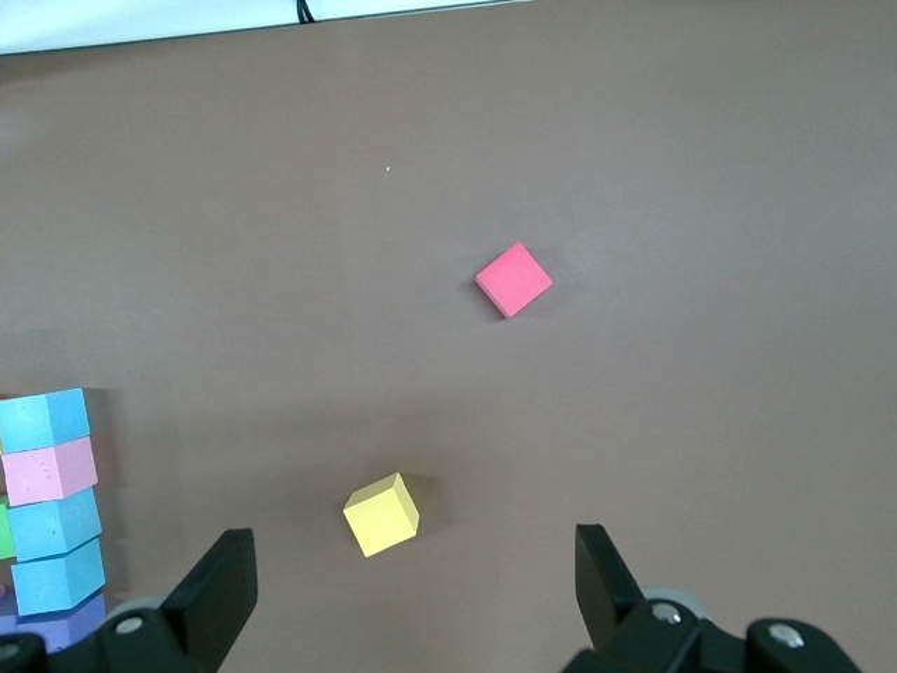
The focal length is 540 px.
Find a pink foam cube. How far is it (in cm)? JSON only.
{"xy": [515, 279], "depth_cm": 58.5}
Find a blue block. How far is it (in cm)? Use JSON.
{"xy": [48, 529], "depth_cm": 60.9}
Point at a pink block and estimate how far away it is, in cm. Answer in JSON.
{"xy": [42, 476], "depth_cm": 60.8}
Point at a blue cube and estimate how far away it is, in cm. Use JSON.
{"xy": [53, 582], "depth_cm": 60.8}
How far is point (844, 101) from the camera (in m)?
0.621
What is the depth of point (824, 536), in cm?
64.1
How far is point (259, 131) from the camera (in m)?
0.644
